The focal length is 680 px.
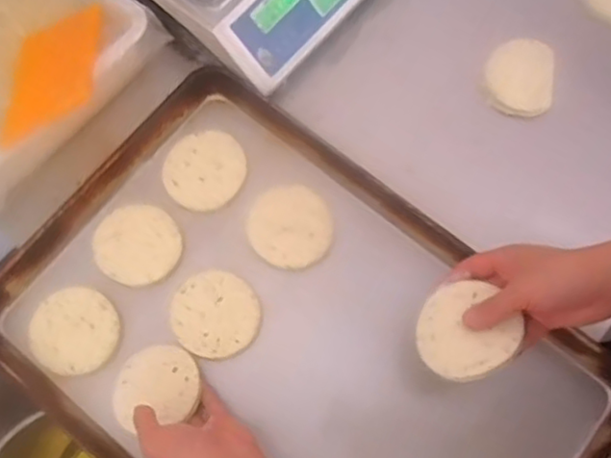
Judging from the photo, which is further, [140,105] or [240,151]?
[140,105]

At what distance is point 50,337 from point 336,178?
35.5 cm

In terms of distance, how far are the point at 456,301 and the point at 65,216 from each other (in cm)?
42.1

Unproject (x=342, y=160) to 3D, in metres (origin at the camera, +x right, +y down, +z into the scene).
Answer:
(0.041, -0.077, 0.757)

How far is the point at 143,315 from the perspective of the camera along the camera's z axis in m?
0.747

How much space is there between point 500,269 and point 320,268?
0.209 metres

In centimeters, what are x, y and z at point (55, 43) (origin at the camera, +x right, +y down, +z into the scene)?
(-26.9, -19.9, 72.7)

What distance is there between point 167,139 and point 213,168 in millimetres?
70

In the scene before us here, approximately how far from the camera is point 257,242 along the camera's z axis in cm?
75.8

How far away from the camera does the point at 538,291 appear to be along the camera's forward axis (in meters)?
0.569

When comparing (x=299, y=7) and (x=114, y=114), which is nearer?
(x=299, y=7)

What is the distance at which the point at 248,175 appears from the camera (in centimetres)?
76.9

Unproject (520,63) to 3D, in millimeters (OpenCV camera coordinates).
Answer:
(254, -196, 798)

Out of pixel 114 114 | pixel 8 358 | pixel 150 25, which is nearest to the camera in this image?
pixel 8 358

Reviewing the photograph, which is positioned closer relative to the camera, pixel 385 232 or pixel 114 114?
pixel 385 232

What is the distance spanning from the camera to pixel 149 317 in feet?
2.440

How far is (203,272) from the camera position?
2.451 ft

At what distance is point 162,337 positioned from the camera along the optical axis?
729 mm

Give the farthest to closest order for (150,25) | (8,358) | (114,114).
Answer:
(114,114) > (150,25) > (8,358)

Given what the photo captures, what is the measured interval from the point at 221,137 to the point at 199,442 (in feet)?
1.149

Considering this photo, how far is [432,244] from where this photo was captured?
742mm

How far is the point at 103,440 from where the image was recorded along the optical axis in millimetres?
675

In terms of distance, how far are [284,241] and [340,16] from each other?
28.9 centimetres
